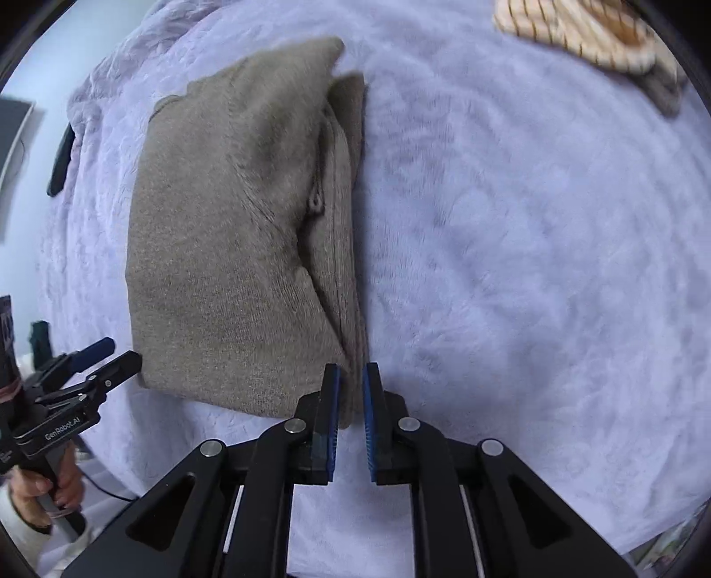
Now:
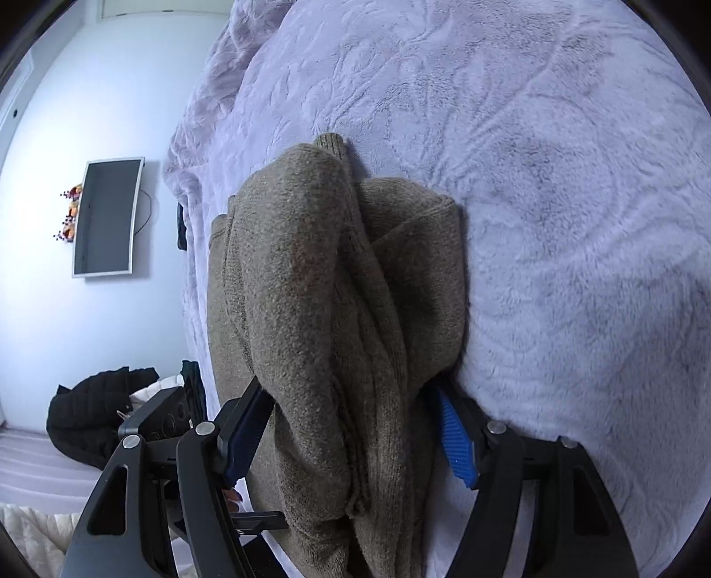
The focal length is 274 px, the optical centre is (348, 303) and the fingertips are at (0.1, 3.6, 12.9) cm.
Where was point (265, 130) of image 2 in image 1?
[228, 55]
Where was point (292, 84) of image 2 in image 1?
[264, 31]
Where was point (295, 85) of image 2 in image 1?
[267, 32]
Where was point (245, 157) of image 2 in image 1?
[191, 74]
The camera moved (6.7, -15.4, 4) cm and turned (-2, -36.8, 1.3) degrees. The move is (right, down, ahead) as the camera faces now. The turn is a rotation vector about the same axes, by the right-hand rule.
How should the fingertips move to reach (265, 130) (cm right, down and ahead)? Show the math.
Same point in image 1: (228, 55)
Lens distortion: too large to triangulate
Depth ≈ 21.1 cm
Right of the camera ≈ -7.8 cm
Down from the camera ≈ -16.2 cm
Offset = (right, down, depth) - fingertips = (-7.8, -16.2, 21.1) - (0.1, 3.6, 12.9) = (-7.9, -19.8, 8.2) cm
Would closing now pinch that exact spot? no
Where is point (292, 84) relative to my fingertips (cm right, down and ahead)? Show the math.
Same point in image 1: (264, 31)
Lens distortion: too large to triangulate
Depth ≈ 17.0 cm
Right of the camera ≈ -4.7 cm
Down from the camera ≈ -18.3 cm
Offset = (right, down, depth) - fingertips = (-4.7, -18.3, 17.0) - (0.1, 3.6, 12.9) = (-4.8, -21.9, 4.1) cm
Would closing now pinch that exact spot? no
